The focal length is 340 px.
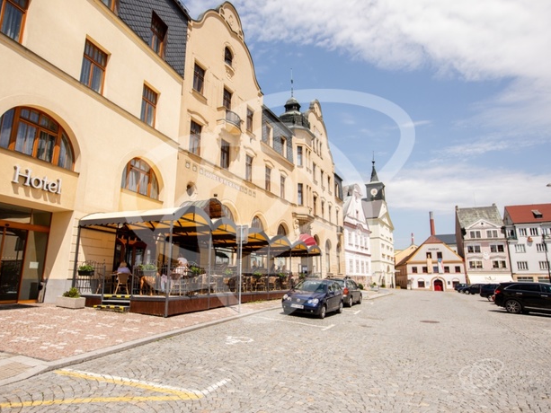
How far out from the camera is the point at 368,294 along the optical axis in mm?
32811

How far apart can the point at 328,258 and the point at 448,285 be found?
3775 cm

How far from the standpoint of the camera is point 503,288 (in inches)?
748

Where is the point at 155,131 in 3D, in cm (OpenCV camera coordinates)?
(-629, -392, 1781)

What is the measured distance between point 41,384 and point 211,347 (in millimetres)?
3514

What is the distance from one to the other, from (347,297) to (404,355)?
11509 millimetres

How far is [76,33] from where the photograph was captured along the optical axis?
45.5 ft

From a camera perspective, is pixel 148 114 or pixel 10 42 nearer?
pixel 10 42

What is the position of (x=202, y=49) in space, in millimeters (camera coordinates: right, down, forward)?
(-4713, -10129, 22111)

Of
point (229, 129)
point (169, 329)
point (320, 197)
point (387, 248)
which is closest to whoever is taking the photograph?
point (169, 329)

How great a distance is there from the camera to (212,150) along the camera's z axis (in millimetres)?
22125

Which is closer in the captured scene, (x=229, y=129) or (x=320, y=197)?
(x=229, y=129)

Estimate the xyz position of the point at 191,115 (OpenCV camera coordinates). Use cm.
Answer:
(-507, -553, 2073)

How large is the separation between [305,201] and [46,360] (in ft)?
97.7

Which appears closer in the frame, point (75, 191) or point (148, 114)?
point (75, 191)

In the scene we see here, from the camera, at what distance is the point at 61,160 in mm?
13317

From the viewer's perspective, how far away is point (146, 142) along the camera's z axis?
17293mm

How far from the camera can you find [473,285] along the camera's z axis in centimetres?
4752

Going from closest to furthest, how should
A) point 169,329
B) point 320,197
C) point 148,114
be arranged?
point 169,329 < point 148,114 < point 320,197

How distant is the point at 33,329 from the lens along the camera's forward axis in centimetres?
845

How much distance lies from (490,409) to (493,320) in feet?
41.4

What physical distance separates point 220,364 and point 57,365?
2.86 meters

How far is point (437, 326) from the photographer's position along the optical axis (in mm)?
12732
